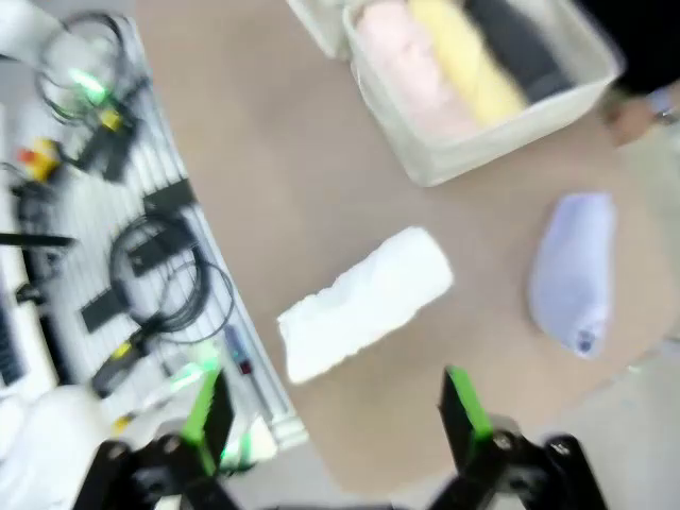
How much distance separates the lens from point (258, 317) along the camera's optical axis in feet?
1.66

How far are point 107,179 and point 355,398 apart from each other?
0.65 m

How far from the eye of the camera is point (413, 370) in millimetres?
479

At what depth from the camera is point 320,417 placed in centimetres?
49.1

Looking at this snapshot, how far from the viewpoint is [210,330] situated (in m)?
0.67

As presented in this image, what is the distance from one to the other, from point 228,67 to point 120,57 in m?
0.41

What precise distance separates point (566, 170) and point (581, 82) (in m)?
0.13

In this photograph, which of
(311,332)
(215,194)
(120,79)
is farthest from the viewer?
(120,79)

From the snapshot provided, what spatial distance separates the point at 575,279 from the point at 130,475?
1.283 feet

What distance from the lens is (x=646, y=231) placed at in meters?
0.44

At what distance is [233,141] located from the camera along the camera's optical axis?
52.2 centimetres

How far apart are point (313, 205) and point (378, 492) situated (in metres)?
0.41

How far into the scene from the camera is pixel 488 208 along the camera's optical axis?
0.47m

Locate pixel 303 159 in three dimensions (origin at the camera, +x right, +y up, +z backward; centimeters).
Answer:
(-5.1, 13.8, -50.8)

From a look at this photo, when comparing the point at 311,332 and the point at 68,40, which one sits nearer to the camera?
the point at 311,332

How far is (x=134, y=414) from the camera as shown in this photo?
664mm

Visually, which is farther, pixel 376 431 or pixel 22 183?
pixel 22 183

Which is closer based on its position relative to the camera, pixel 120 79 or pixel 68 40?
pixel 68 40

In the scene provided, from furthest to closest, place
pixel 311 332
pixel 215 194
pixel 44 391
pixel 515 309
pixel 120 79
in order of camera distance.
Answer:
1. pixel 120 79
2. pixel 44 391
3. pixel 215 194
4. pixel 515 309
5. pixel 311 332

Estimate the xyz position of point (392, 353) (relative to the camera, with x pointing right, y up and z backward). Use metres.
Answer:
(0.066, -0.117, -0.483)

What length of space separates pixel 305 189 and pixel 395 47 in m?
0.22

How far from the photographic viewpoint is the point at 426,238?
0.42 metres

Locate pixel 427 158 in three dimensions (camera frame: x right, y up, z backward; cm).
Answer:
(9.2, 10.9, -39.1)
